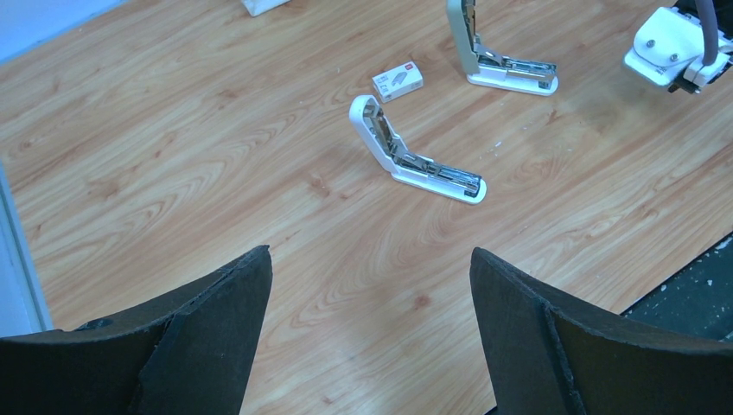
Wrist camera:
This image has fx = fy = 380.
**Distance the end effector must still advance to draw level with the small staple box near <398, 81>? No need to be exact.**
It's 32cm.

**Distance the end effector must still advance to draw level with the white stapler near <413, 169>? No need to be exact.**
It's 20cm.

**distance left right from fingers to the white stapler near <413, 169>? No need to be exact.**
Estimate: 4cm right.

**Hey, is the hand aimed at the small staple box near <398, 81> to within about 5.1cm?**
no

